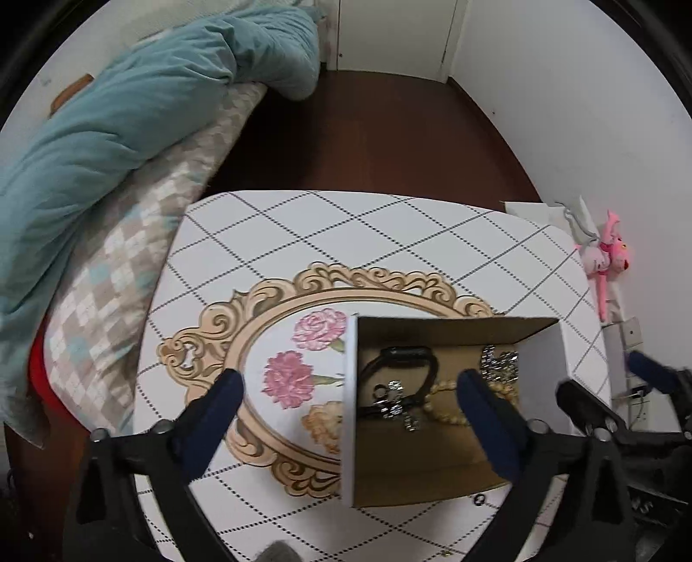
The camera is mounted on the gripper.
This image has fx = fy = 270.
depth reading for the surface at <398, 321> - 0.170 metres
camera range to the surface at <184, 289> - 0.238 metres
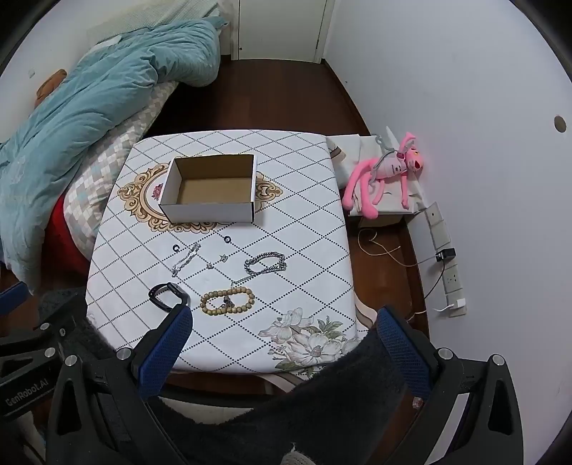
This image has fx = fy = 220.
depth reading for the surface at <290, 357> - 0.342 metres
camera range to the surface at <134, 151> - 0.494 metres
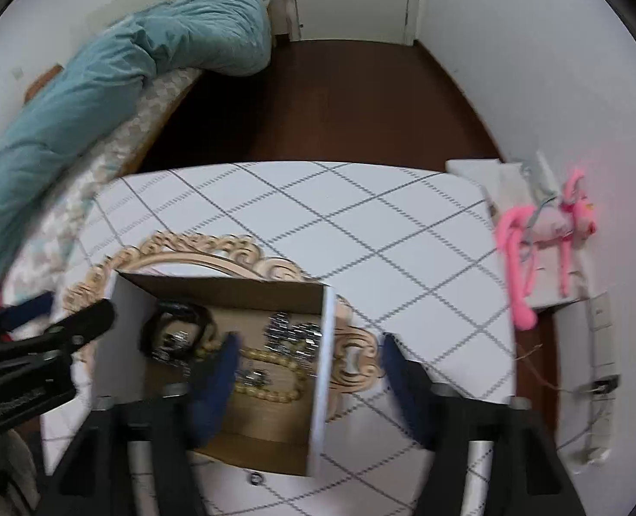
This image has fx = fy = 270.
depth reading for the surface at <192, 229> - 0.272 metres
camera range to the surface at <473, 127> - 1.000 metres
